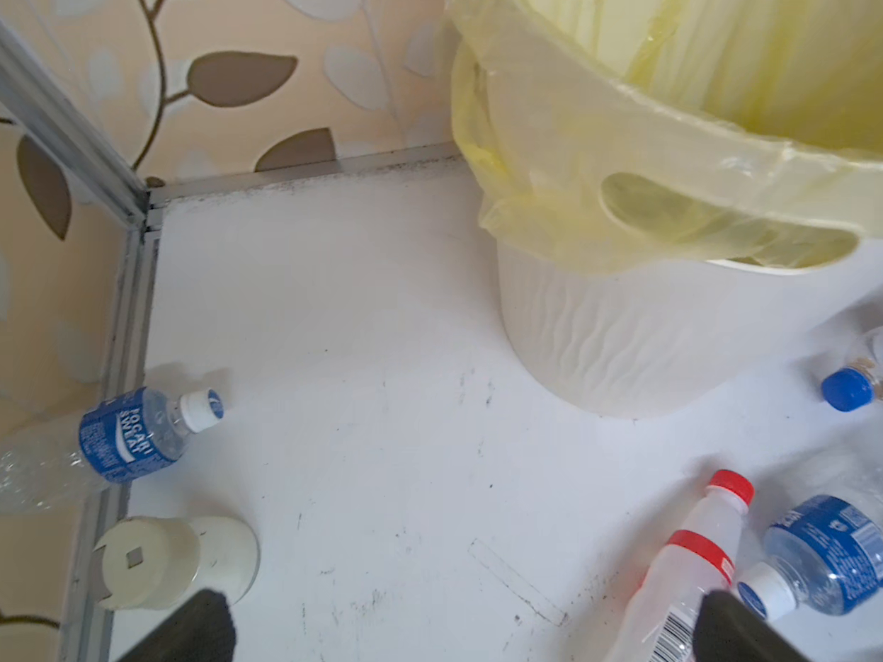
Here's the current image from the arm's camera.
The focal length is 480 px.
Q1. If the Pocari Sweat bottle located at column 62, row 459 stays put and the blue cap located at column 845, row 389 is nudged so they touch, which way is the blue cap located at column 845, row 389 nudged, left or right, as the camera sees it?
A1. left

Q2. From the camera's view, does the blue cap located at column 845, row 389 add to the count of things on the gripper's right side?
A2. yes

Q3. If the image were cropped to keep only x >= width / 2, would the Pocari Sweat bottle located at column 62, row 459 be cut out?
A3. yes

